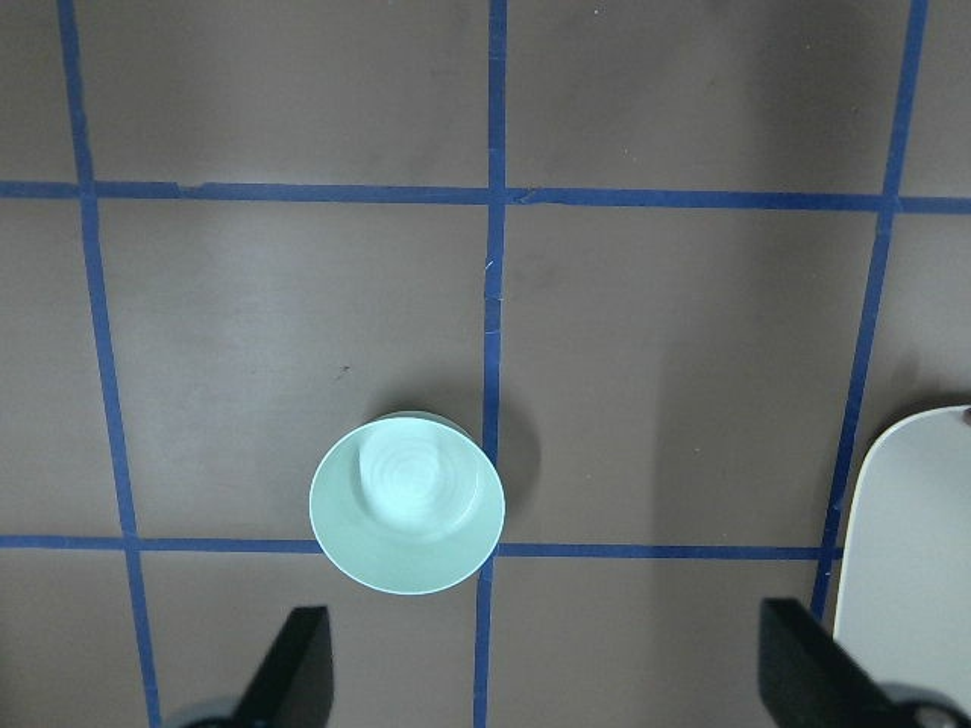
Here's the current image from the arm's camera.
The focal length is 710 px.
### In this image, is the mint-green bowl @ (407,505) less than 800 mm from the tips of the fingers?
yes

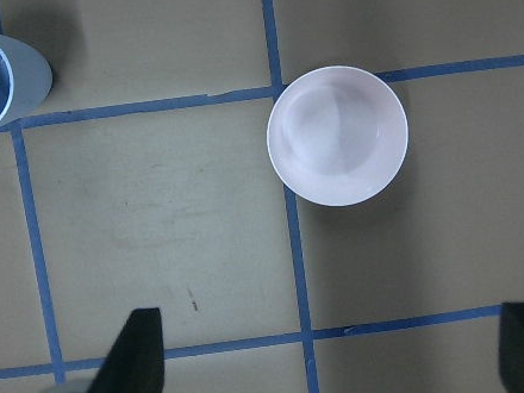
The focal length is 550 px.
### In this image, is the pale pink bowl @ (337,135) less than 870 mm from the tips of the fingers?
yes

